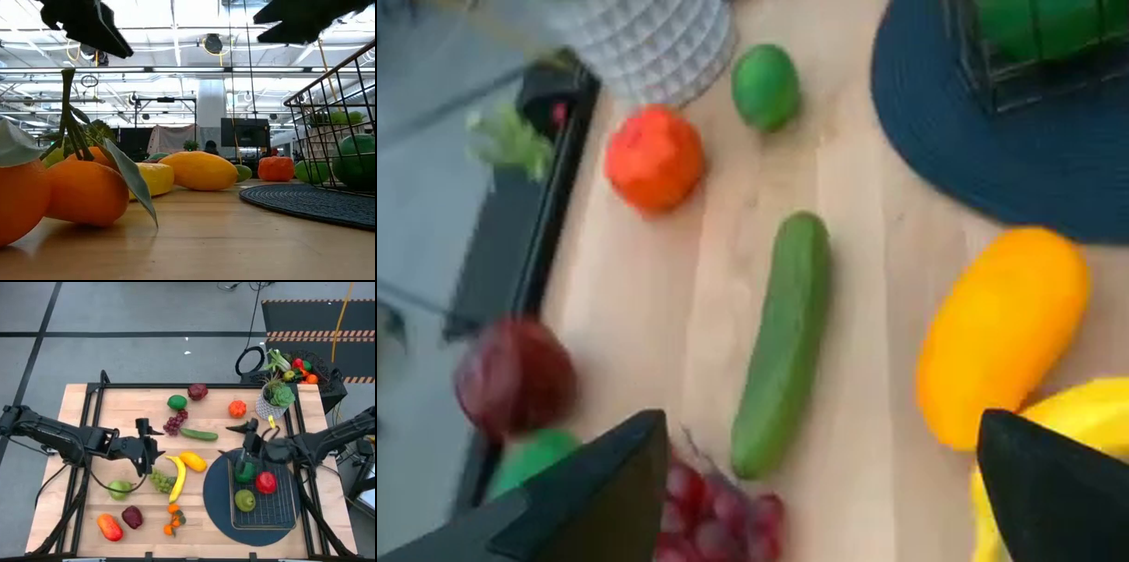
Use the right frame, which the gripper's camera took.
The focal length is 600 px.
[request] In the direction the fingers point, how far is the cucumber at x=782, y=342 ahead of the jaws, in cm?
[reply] 21
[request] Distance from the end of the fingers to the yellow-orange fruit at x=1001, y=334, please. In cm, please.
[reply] 17
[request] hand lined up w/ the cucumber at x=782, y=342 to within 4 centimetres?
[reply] No.
